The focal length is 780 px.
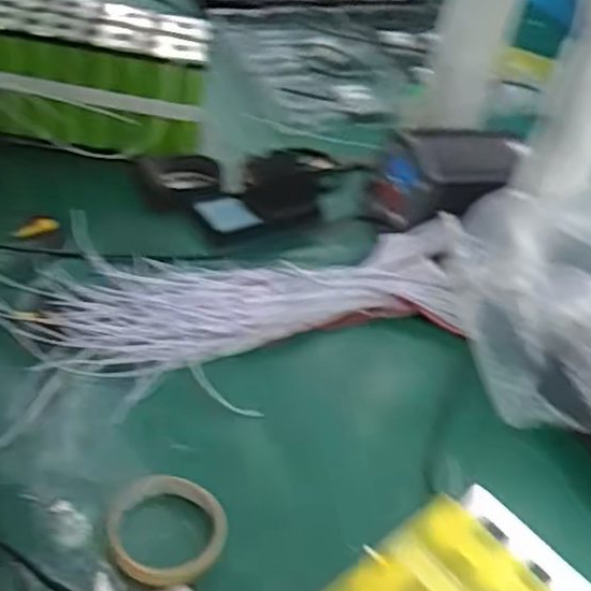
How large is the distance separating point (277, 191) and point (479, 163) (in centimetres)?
24.5

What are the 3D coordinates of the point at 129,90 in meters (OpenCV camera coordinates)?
(-0.187, -0.230, 0.873)

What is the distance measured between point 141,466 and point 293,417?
0.154 metres

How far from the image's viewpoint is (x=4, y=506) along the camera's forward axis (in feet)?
1.895

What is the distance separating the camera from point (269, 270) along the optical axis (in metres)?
0.785

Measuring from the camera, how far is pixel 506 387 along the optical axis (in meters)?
0.695

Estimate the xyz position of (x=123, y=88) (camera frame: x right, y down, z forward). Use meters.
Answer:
(-0.194, -0.233, 0.872)

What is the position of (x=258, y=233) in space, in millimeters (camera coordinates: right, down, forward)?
(-41, -68, 859)

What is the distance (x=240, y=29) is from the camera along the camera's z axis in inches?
48.23

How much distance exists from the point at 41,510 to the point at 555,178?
1.885 ft

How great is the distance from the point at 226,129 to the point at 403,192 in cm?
27.3

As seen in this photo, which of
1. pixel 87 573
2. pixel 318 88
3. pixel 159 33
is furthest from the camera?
pixel 318 88

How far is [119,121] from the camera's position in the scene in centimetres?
84.0

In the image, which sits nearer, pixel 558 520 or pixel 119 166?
pixel 558 520

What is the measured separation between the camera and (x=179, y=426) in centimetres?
66.7

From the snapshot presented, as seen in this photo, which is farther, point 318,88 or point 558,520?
point 318,88

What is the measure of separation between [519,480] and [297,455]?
0.202m

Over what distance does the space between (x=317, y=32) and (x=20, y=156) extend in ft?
1.927

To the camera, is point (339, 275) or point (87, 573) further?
point (339, 275)

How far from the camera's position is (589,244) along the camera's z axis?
718 mm

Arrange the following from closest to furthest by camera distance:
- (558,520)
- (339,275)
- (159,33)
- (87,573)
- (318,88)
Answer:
1. (87,573)
2. (558,520)
3. (339,275)
4. (159,33)
5. (318,88)

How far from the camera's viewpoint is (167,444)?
65.2 centimetres

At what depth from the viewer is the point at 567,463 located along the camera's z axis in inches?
27.35
